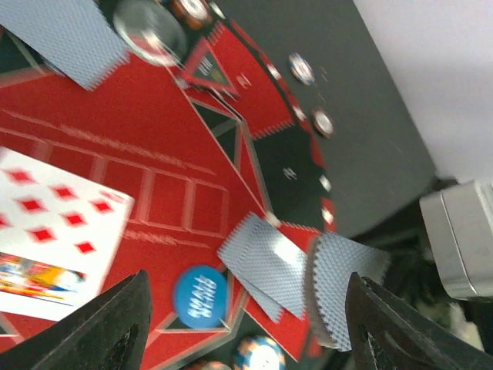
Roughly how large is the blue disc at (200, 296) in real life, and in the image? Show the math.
Real size: about 4.8 cm
Edge pixels: (200, 265), (200, 328)
Size in the image = 328 - 265 = 63 px
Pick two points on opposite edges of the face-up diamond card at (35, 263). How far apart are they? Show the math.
Real size: about 9.1 cm
Edge pixels: (18, 314), (68, 173)
Size in the image = sqrt((68 - 18)^2 + (314 - 173)^2) = 150 px
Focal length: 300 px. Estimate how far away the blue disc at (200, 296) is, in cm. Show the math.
Depth = focal length * real size / size in the image = 300 * 4.8 / 63 = 22.9 cm
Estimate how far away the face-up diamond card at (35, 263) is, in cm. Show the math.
Depth = focal length * real size / size in the image = 300 * 9.1 / 150 = 18.2 cm
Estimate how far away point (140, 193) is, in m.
0.237
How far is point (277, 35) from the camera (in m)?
0.403
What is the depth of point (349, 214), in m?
0.390
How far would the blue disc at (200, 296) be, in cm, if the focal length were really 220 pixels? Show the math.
Depth = focal length * real size / size in the image = 220 * 4.8 / 63 = 16.8 cm
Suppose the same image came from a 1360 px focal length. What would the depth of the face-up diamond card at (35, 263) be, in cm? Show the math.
Depth = focal length * real size / size in the image = 1360 * 9.1 / 150 = 82.5 cm
